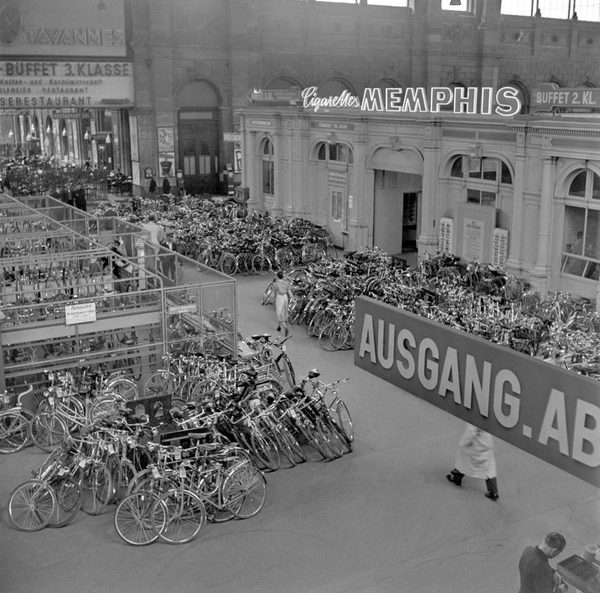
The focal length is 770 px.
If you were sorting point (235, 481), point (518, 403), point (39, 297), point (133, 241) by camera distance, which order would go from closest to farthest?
point (518, 403) < point (235, 481) < point (39, 297) < point (133, 241)

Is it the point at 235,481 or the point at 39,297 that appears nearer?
the point at 235,481

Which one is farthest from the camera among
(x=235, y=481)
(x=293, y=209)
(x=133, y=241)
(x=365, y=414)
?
(x=293, y=209)

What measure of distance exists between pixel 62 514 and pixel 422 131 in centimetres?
1540

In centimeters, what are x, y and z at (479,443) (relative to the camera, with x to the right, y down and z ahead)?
(215, 176, 923)

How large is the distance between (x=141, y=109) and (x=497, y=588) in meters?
35.4

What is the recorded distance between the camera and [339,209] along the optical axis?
25672 mm

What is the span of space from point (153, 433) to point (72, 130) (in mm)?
45008

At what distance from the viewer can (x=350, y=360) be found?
1483 centimetres

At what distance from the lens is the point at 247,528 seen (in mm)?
8781

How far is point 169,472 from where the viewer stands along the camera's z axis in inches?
340

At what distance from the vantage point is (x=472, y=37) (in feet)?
154

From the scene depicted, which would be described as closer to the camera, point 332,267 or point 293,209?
point 332,267

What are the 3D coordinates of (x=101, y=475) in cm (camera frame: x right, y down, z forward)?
(-238, 215, 927)

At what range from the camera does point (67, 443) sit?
366 inches

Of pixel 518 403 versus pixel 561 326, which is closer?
pixel 518 403

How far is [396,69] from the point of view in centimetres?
4578

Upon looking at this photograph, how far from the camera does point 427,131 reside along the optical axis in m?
20.8

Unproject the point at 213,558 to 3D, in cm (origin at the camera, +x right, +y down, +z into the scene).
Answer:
(-92, 276, 816)

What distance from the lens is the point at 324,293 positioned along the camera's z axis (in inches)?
660

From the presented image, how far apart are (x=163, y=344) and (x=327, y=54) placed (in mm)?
34383

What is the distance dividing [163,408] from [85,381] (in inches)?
81.3

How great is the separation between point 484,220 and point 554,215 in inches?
100
